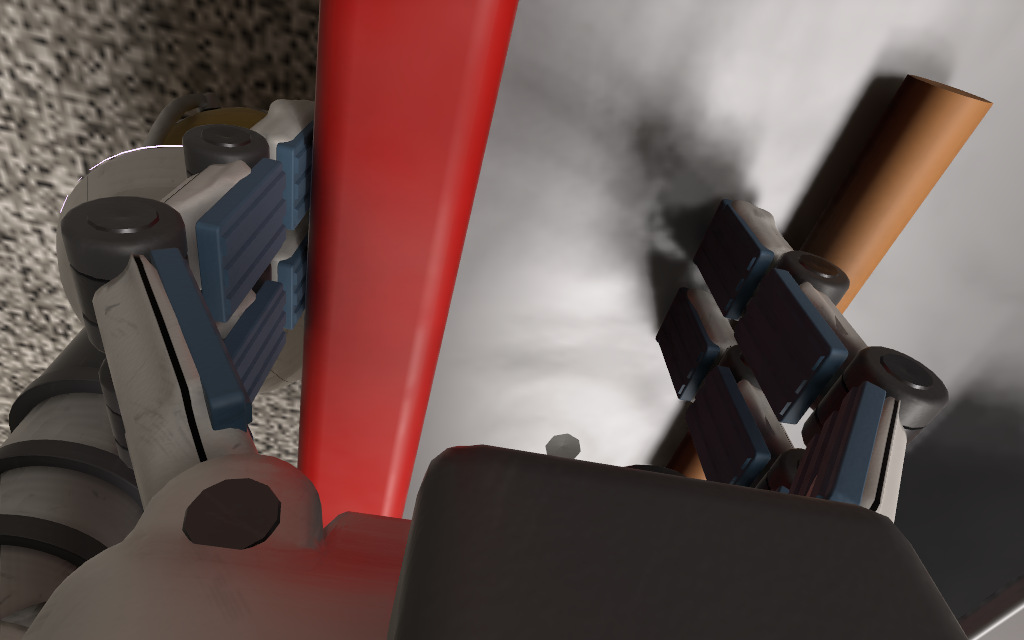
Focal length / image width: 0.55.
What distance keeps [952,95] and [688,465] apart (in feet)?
0.410

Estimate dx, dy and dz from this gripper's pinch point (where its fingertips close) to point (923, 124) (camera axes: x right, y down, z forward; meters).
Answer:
(0.089, -0.026, -0.023)

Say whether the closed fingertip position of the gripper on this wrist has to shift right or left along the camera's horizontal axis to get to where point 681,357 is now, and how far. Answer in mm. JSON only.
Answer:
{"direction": "right", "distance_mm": 45}

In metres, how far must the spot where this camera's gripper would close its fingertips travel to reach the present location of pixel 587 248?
0.022

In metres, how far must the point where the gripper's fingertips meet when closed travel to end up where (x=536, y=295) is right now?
0.020

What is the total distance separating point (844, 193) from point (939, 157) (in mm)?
20

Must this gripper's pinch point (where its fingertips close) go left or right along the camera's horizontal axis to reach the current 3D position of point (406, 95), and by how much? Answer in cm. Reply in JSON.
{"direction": "left", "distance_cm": 2.0}

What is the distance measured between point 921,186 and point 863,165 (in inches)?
0.51

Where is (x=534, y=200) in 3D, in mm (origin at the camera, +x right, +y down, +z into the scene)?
(6, -31, 148)

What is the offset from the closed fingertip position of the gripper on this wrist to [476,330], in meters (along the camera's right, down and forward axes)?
(-0.011, 0.020, 0.023)

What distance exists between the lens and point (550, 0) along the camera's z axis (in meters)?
0.121

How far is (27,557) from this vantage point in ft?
1.331

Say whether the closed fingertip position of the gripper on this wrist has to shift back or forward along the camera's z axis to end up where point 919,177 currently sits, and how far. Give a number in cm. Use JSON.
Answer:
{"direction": "back", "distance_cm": 1.8}

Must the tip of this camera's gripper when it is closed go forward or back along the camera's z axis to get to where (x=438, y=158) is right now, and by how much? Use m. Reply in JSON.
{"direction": "back", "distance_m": 0.034}

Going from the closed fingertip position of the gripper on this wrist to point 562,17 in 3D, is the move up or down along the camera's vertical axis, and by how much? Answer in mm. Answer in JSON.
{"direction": "up", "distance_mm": 48}

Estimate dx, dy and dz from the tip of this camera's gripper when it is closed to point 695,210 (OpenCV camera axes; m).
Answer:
(0.048, -0.012, 0.003)

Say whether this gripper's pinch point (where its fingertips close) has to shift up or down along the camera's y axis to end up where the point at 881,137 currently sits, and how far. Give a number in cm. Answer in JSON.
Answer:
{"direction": "up", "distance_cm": 2.6}

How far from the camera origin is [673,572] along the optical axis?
0.030 metres

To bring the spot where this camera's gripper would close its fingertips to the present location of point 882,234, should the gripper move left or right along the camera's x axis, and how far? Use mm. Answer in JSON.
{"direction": "right", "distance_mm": 89}

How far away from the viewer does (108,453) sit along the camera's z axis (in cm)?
46.4
